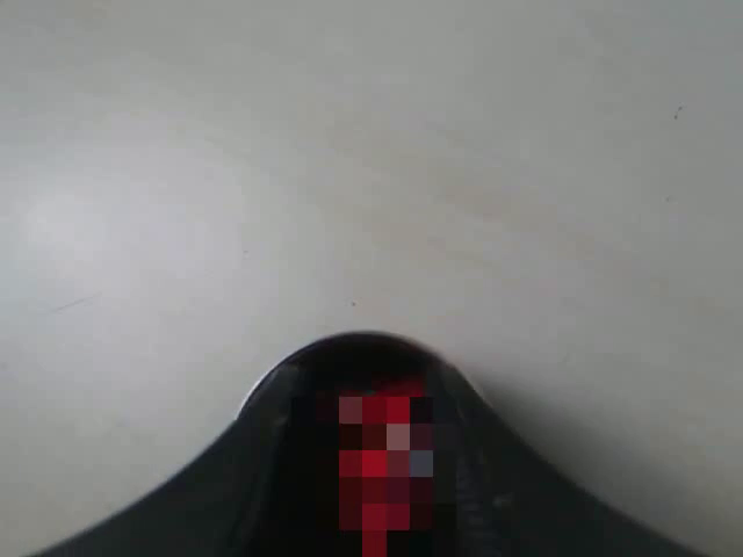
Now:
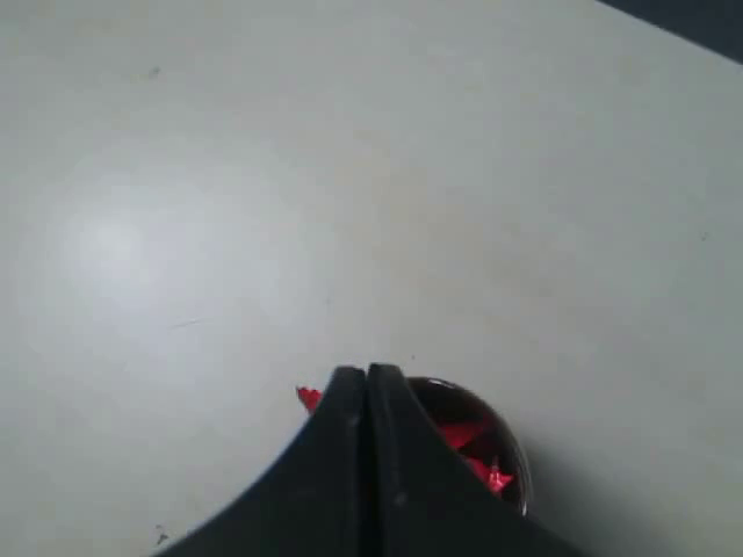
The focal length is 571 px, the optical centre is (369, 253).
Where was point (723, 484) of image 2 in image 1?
[731, 399]
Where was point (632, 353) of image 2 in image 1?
[610, 260]
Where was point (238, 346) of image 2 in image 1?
[142, 318]
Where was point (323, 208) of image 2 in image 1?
[225, 136]
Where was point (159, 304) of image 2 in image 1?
[38, 281]
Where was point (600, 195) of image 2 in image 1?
[555, 77]
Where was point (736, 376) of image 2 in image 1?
[734, 271]
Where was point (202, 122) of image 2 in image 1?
[63, 49]
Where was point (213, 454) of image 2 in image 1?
[127, 451]
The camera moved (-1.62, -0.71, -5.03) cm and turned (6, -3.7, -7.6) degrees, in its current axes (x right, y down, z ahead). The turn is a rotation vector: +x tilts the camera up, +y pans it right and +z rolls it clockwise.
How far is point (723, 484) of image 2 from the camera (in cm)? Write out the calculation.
In image 1: (731, 399)
Lens distortion: small
With the camera's turn undone = (731, 399) rotated by (-6, 3.7, 7.6) degrees = (772, 527)
Disparity in x = 772 − 723 = 49 px
Pixels from centre = 772 − 369 = 403 px
Depth = (focal length × move right − pixels from centre × move ahead) ÷ disparity = (571 × (-1.62) − 403 × (-5.03)) ÷ 49 = (-925.02 − (-2027.09)) ÷ 49 = 1102.07 ÷ 49 = 22.5 cm
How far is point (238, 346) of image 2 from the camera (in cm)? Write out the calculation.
In image 1: (142, 318)
Lens distortion: small
With the camera's turn undone = (142, 318) rotated by (-6, 3.7, 7.6) degrees = (170, 349)
Disparity in x = 170 − 238 = -68 px
Pixels from centre = 170 − 369 = -199 px
Depth = (focal length × move right − pixels from centre × move ahead) ÷ disparity = (571 × (-1.62) − (-199) × (-5.03)) ÷ (-68) = (-925.02 − 1000.97) ÷ (-68) = -1925.99 ÷ (-68) = 28.3 cm
